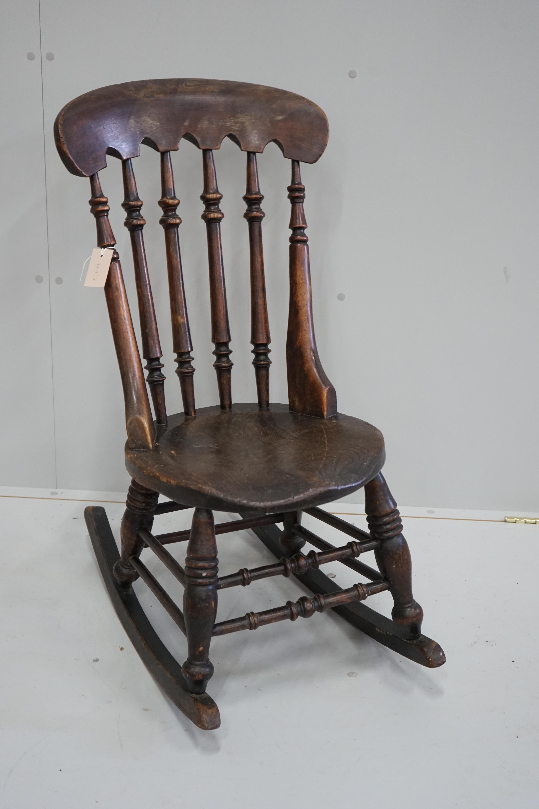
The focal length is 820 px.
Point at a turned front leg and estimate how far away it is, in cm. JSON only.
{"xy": [200, 598], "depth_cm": 118.7}
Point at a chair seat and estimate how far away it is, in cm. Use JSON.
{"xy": [259, 459], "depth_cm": 121.7}
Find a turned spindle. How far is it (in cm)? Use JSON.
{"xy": [144, 293], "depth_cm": 141.9}
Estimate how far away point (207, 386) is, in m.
1.825
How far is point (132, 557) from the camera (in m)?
1.433
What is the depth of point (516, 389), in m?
1.767
